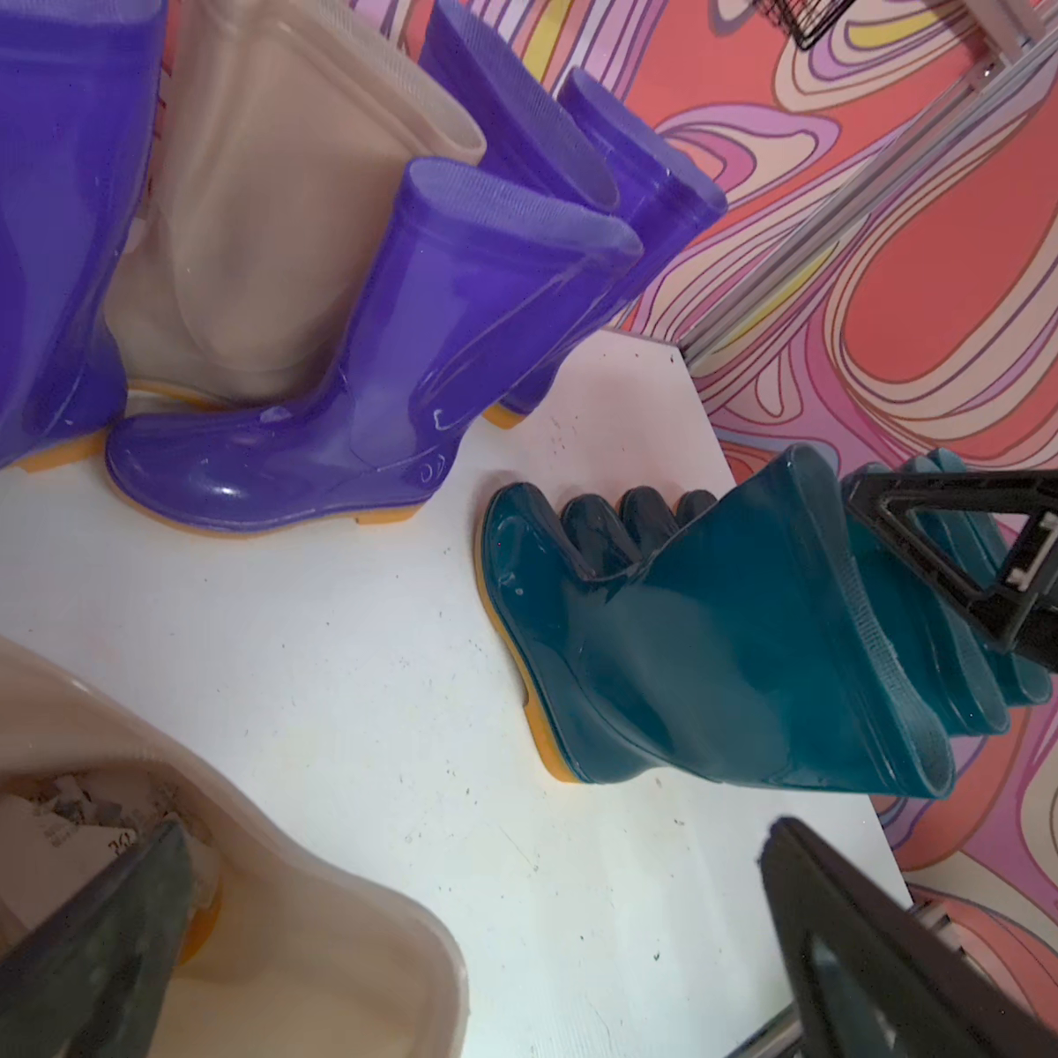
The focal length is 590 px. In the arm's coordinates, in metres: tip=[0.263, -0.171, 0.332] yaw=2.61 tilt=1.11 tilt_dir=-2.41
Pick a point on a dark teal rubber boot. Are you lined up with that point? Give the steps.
Dark teal rubber boot: at (698, 641)
Where the gripper would land if lowered straight down: (333, 875)
Error right in the picture ≈ 0.242 m
Error up in the picture ≈ 0.126 m
Picture right, in the arm's axes = (cos(yaw), sin(yaw)) = (cos(2.61), sin(2.61)) = (-0.862, 0.507)
Picture up, in the arm's axes = (-sin(yaw), cos(yaw)) = (-0.507, -0.862)
Move = error right × picture right + error up × picture up = 0.242 × (-0.862, 0.507) + 0.126 × (-0.507, -0.862) = (-0.272, 0.014) m
Goal = tip + move = (0.263, -0.171) + (-0.272, 0.014) = (-0.009, -0.157) m
Length of the move = √((-0.272)² + 0.014²) = 0.272 m
Lined up (within 0.02 m)? 0.272 ≥ 0.02, so no
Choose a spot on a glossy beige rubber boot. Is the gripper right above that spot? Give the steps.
Glossy beige rubber boot: at (305, 112)
Where the gripper would land if lowered straight down: (333, 875)
Error right in the picture ≈ -0.051 m
Error up in the picture ≈ 0.321 m
Picture right, in the arm's axes = (cos(yaw), sin(yaw)) = (cos(2.61), sin(2.61)) = (-0.862, 0.507)
Picture up, in the arm's axes = (-sin(yaw), cos(yaw)) = (-0.507, -0.862)
Move = error right × picture right + error up × picture up = -0.051 × (-0.862, 0.507) + 0.321 × (-0.507, -0.862) = (-0.119, -0.303) m
Goal = tip + move = (0.263, -0.171) + (-0.119, -0.303) = (0.144, -0.474) m
Length of the move = √((-0.119)² + (-0.303)²) = 0.326 m
Lined up (within 0.02 m)? 0.326 ≥ 0.02, so no
